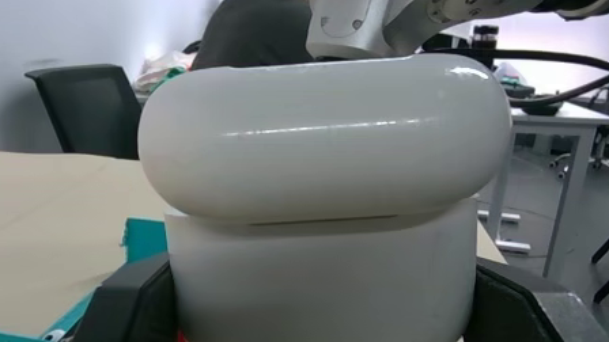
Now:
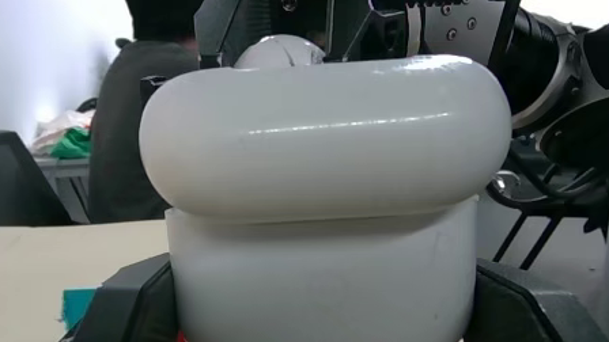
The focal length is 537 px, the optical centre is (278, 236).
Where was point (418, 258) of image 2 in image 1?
moved
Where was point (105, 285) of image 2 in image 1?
on the gripper
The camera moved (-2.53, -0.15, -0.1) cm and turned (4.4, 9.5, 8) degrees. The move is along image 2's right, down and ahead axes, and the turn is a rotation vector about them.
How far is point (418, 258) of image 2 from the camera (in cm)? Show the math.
Match in image 1: it moved, so can't triangulate
Estimated depth ≈ 8.1 cm
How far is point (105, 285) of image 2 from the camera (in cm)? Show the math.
Match in image 1: it moves with the camera, so can't triangulate
Estimated depth ≈ 8.2 cm
